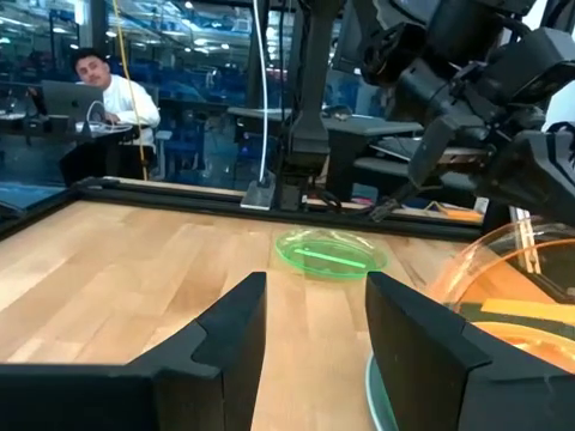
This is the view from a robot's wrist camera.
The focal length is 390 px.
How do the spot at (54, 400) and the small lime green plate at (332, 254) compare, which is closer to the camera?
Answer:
The spot at (54, 400).
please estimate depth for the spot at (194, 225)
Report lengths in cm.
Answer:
Approximately 60.3 centimetres.
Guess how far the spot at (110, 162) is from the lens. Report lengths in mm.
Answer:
Approximately 2091 millimetres.
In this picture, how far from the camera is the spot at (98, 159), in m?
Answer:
Approximately 2.098 metres.
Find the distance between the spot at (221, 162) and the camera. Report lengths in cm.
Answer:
Approximately 345.4 centimetres.
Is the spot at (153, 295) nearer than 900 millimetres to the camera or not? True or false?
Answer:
True.
